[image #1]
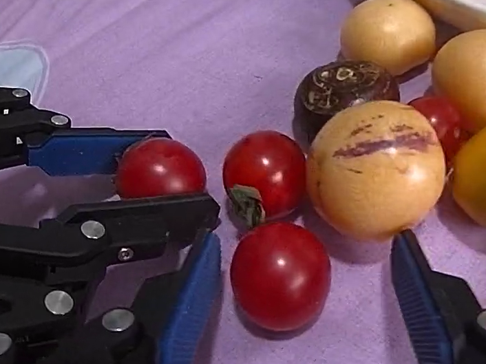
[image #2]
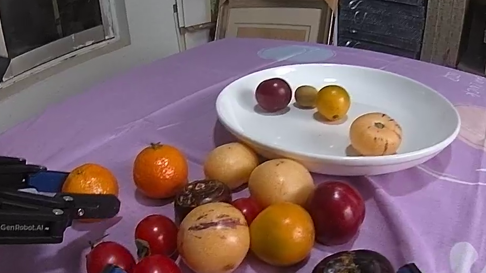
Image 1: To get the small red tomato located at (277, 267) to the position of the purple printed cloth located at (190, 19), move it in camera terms 6.5 centimetres left, 10.9 centimetres up and 14.4 centimetres forward.
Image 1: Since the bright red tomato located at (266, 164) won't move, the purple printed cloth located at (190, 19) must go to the right in the image to meet it.
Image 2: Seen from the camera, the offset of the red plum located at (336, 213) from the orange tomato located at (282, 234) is 3.4 centimetres right, 1.0 centimetres up and 1.4 centimetres forward.
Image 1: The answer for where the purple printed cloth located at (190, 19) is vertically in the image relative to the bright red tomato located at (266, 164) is up.
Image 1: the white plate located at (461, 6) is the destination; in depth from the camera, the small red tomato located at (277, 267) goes farther
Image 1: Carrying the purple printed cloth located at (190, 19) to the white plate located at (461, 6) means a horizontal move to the right in the frame.
